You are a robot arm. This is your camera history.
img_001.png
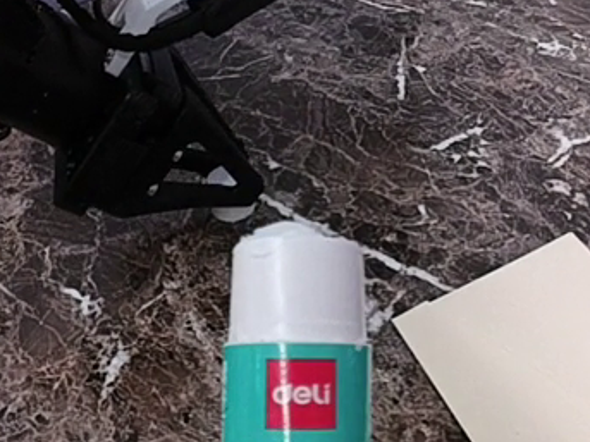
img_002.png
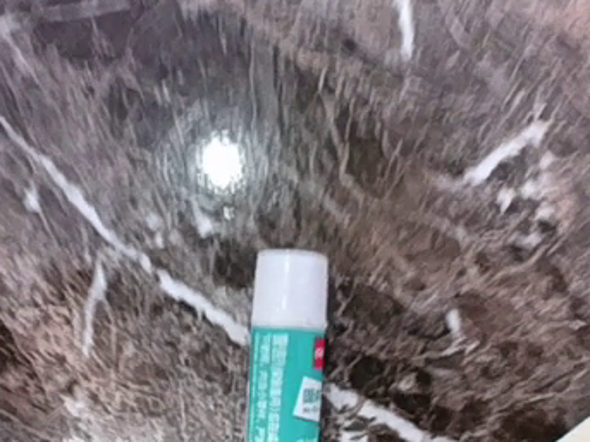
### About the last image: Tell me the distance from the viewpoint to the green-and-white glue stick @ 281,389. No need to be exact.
Roughly 172 mm.

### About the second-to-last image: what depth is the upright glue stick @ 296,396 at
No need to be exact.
Looks like 80 mm.

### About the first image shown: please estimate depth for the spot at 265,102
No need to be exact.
It's 397 mm away.

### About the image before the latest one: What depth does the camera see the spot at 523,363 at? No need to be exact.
That's 239 mm.

